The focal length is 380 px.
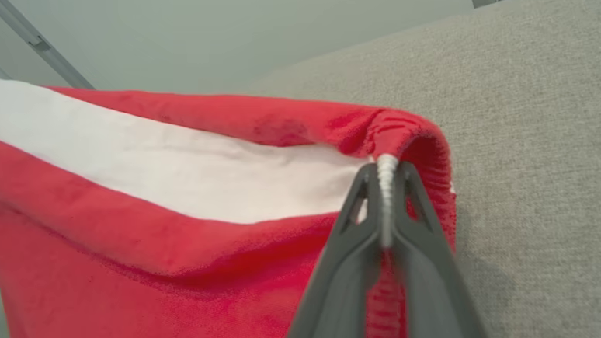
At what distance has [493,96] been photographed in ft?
0.690

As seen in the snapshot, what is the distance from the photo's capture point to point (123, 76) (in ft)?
3.446

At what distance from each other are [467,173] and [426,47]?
0.534 ft

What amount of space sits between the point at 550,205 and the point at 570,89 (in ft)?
0.258

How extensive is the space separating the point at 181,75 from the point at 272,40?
0.960 feet

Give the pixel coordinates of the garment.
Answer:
(147, 231)

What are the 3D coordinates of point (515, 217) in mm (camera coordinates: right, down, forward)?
(93, 22, 154)

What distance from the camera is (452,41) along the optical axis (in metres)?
0.288

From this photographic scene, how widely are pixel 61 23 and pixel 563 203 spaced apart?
113.5 cm

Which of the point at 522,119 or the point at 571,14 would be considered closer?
the point at 522,119

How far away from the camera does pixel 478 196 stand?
0.171 metres

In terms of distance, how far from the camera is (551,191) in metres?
0.152

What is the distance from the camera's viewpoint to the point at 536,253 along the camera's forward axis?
140mm

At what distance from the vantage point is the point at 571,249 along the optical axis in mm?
133

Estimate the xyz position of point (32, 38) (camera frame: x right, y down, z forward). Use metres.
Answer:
(-0.660, -0.326, 1.042)

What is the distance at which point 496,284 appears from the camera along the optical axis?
142 millimetres

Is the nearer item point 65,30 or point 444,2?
point 444,2

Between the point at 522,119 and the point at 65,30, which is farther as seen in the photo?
the point at 65,30
